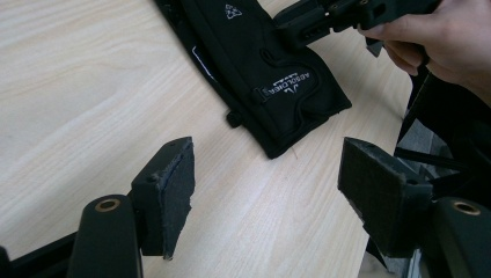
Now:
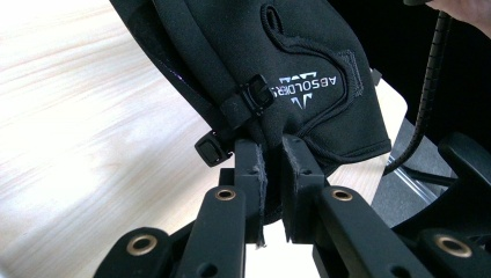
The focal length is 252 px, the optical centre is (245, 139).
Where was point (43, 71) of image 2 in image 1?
out of view
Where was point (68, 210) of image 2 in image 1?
out of view
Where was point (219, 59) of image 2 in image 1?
moved
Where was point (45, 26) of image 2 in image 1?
out of view
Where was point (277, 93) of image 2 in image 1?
moved
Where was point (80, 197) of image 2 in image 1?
out of view
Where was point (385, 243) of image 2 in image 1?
on the gripper
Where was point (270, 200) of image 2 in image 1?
moved
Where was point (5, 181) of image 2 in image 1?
out of view
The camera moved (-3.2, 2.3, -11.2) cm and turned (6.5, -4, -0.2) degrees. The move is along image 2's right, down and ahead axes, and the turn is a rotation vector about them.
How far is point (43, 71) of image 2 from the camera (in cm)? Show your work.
Same point in image 1: out of view, so can't triangulate
Estimated depth ~ 23.8 cm
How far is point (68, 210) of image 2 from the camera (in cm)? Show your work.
Same point in image 1: out of view, so can't triangulate
Estimated depth ~ 19.5 cm
